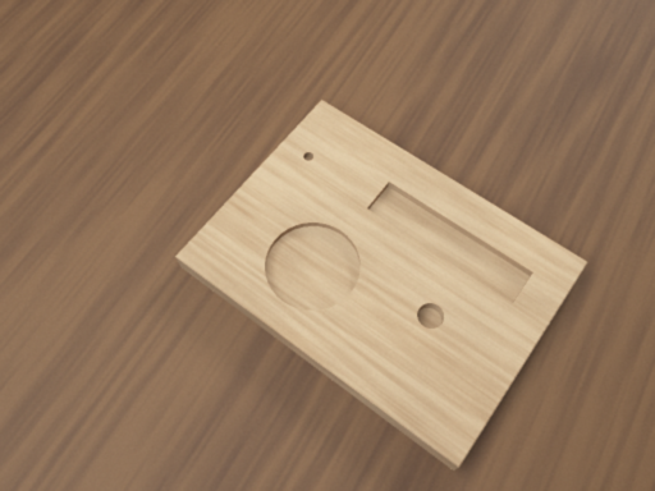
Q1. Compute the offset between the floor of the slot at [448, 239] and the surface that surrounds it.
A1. 0.5 centimeters

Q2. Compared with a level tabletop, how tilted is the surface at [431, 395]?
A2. 0°

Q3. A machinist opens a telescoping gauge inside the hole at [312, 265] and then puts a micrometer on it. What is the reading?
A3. 4.4 centimeters

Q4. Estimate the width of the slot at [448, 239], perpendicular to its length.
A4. 1.9 centimeters

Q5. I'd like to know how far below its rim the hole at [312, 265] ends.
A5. 0.4 centimeters

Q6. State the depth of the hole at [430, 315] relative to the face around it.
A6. 0.7 centimeters

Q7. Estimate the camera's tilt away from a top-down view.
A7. 25°

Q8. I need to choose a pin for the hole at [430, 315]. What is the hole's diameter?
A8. 1.2 centimeters

